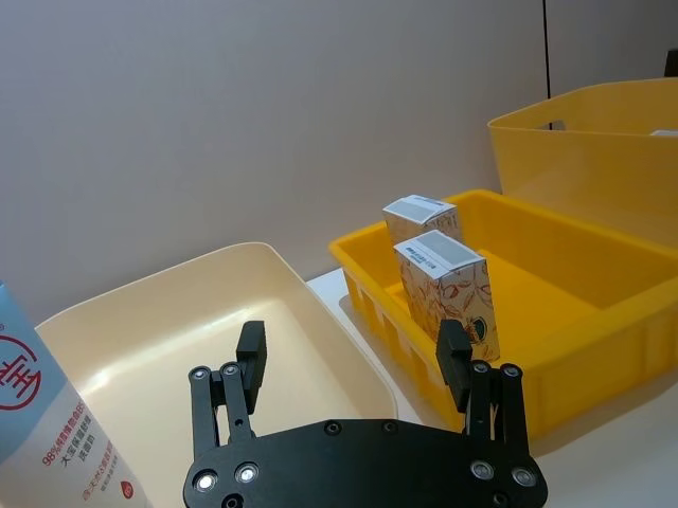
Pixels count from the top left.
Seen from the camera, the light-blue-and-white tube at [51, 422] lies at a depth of 205 mm.
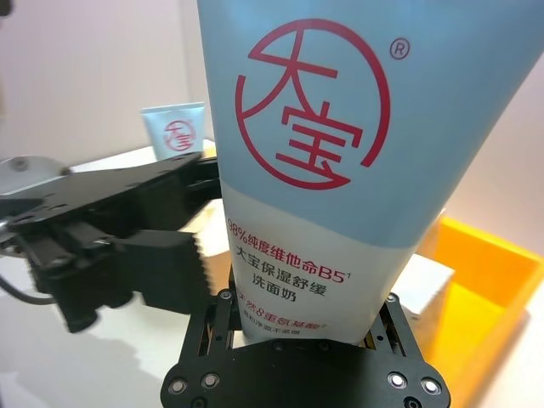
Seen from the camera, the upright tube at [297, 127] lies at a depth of 74 mm.
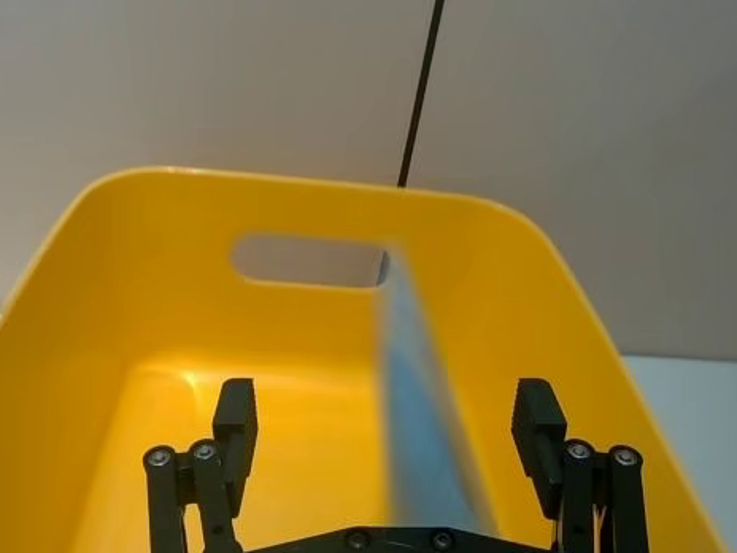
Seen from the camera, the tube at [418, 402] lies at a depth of 342 mm.
